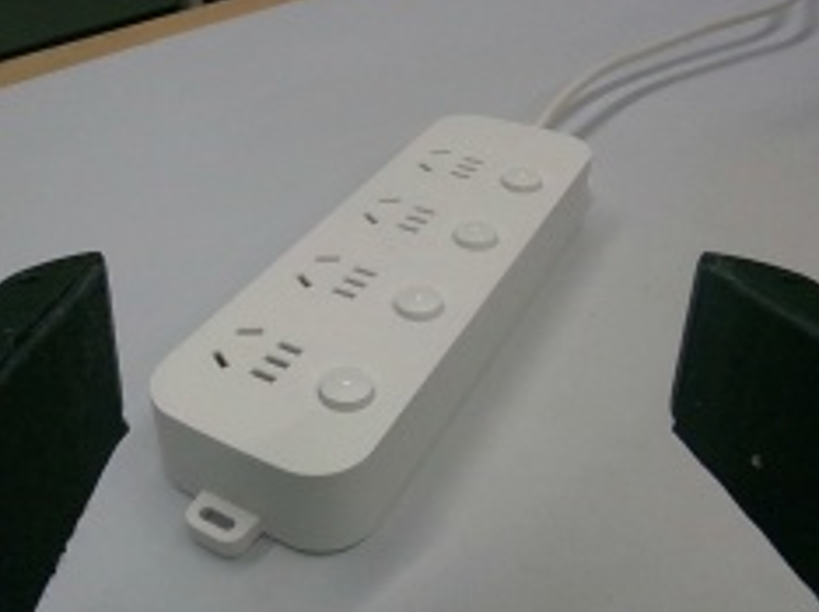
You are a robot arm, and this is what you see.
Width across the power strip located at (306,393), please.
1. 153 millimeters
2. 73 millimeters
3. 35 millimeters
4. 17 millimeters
2
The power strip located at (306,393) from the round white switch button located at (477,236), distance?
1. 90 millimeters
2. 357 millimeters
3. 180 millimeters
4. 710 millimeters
1
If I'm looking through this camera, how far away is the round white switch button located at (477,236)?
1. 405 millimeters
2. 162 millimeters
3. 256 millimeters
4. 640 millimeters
3
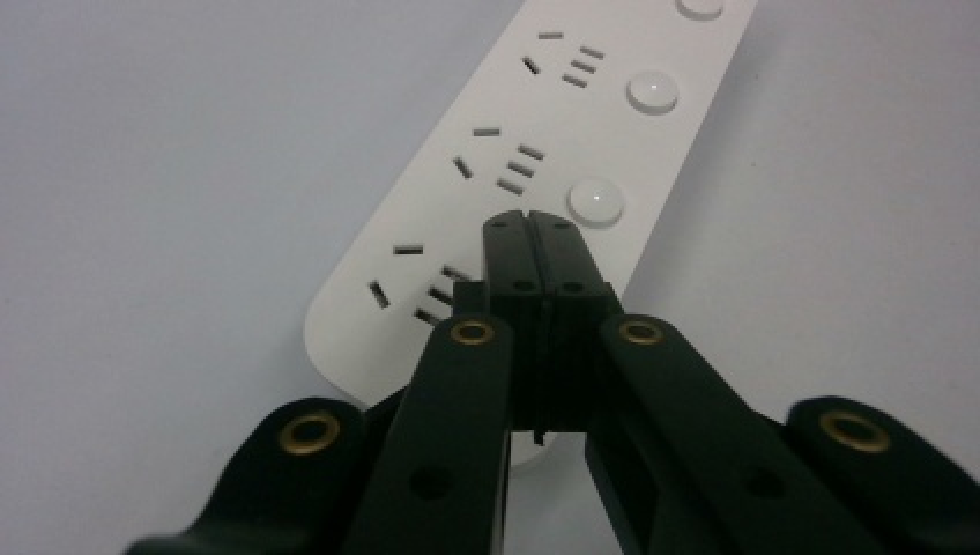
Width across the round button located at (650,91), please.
15 millimeters
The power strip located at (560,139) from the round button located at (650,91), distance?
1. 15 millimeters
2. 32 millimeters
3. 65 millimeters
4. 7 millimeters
2
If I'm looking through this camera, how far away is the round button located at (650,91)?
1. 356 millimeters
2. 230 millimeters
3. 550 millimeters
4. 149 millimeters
4
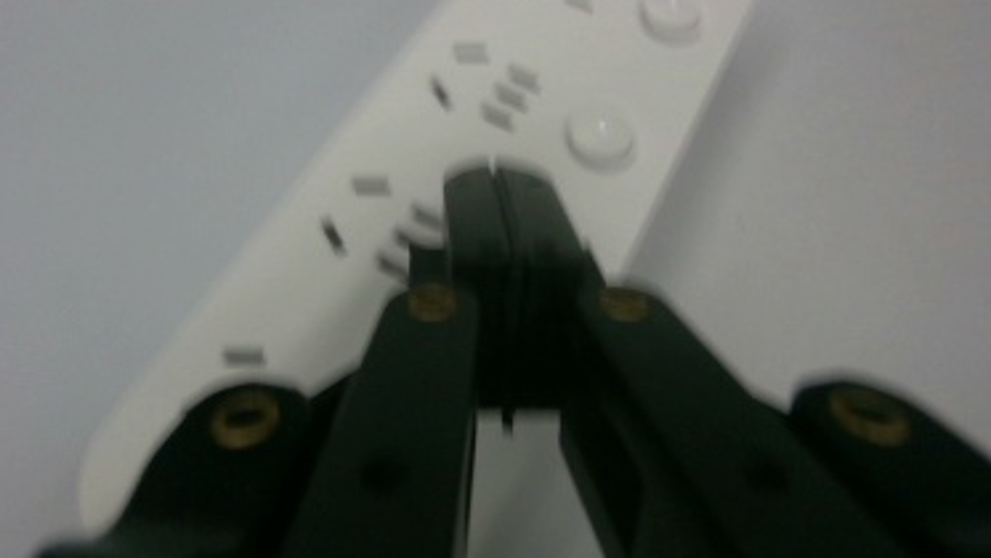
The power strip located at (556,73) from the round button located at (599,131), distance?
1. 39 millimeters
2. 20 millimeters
2
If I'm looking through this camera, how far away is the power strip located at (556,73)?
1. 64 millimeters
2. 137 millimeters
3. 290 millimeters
2
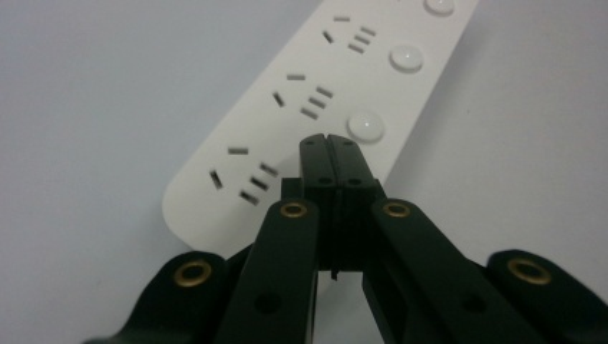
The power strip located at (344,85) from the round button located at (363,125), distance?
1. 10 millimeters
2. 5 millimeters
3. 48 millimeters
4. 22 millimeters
4
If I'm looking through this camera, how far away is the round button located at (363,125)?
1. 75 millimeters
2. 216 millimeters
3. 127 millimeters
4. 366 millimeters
3
